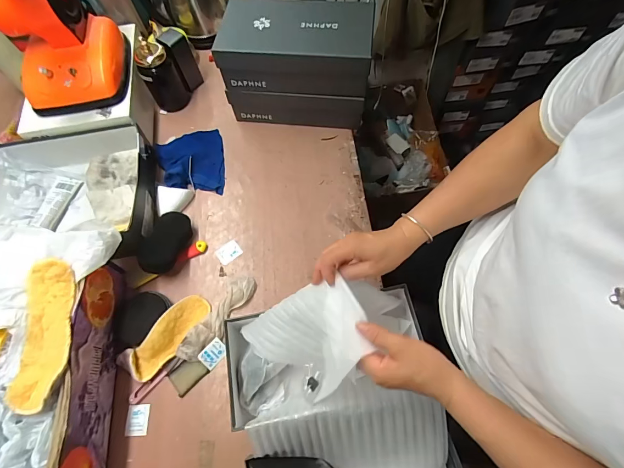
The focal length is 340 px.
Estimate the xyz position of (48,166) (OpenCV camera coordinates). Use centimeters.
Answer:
(-58.3, -15.0, 75.3)

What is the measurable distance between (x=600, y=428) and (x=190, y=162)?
29.48 inches

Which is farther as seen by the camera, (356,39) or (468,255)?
(356,39)

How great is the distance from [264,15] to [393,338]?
62.8cm

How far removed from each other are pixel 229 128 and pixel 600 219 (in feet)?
2.441

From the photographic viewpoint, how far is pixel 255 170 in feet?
2.479

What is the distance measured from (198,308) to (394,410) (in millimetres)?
373

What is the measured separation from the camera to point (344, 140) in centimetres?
77.7

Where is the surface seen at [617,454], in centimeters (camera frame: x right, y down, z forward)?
(19.4, 14.0, 21.6)

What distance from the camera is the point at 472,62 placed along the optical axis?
111.8 cm

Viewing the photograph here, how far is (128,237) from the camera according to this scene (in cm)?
62.9

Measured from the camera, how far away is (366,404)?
46.9 centimetres

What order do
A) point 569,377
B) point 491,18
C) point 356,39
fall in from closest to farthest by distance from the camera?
point 569,377 → point 356,39 → point 491,18

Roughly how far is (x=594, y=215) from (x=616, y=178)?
2.6 cm

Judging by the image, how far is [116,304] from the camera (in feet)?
1.970

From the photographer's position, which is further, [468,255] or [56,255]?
[56,255]

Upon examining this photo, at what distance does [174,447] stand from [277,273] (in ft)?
1.072

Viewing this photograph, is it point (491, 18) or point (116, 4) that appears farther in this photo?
point (491, 18)

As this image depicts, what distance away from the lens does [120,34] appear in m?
0.746

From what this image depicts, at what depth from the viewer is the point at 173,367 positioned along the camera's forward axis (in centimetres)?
58.5

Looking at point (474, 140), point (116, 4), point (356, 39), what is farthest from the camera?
point (474, 140)

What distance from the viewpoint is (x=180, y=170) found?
71.8cm

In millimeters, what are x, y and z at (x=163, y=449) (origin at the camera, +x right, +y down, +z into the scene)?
(-235, 342, 542)
